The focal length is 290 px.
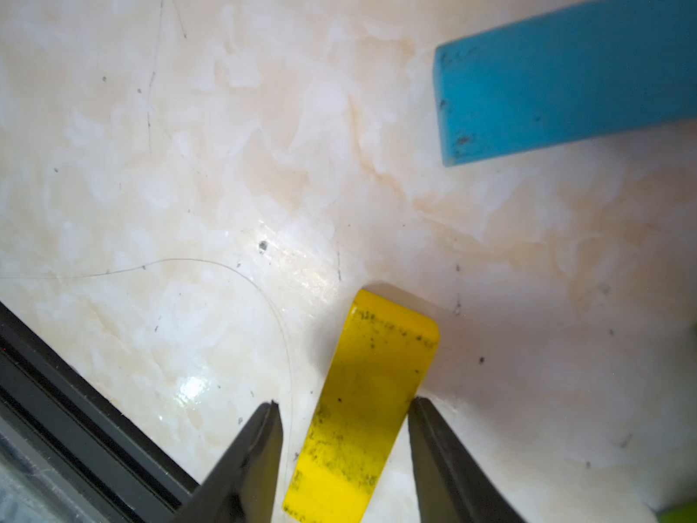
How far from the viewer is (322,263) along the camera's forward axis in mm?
111

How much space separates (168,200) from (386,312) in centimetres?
9.9

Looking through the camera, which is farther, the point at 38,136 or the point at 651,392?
the point at 38,136

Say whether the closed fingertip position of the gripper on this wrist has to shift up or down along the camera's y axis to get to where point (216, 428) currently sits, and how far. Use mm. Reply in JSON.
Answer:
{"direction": "down", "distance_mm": 26}

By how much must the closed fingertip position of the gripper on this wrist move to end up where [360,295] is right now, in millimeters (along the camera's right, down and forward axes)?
(5, -36, 8)

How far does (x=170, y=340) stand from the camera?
0.443 feet

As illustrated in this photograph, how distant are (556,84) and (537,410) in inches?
3.80

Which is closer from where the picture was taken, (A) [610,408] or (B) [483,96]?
(B) [483,96]

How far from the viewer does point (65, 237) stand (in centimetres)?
13.7

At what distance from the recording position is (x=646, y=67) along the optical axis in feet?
0.225

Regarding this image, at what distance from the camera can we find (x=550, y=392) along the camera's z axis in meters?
0.103

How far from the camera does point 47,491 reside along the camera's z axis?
0.173 m

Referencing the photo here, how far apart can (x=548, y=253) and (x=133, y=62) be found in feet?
0.542

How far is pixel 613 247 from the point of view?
9.0cm

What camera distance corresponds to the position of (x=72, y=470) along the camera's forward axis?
169 millimetres

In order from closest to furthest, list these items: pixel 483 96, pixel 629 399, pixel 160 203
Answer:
pixel 483 96, pixel 629 399, pixel 160 203

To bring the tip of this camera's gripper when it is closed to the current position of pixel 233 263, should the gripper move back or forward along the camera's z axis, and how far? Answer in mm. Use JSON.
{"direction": "forward", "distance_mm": 23}

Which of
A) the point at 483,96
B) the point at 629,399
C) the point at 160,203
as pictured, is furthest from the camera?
the point at 160,203

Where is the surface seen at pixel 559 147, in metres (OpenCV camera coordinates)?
(0.064, -0.032, 0.088)

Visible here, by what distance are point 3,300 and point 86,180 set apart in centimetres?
9.3

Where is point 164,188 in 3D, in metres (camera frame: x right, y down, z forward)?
(-0.077, -0.029, 0.120)

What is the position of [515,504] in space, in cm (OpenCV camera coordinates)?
(6.3, 8.5, 11.4)

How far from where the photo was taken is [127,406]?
0.151m

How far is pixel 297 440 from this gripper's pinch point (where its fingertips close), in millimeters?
47

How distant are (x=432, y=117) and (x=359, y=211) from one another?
1.45 inches

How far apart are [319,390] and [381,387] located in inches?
1.31

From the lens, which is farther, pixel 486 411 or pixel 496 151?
pixel 486 411
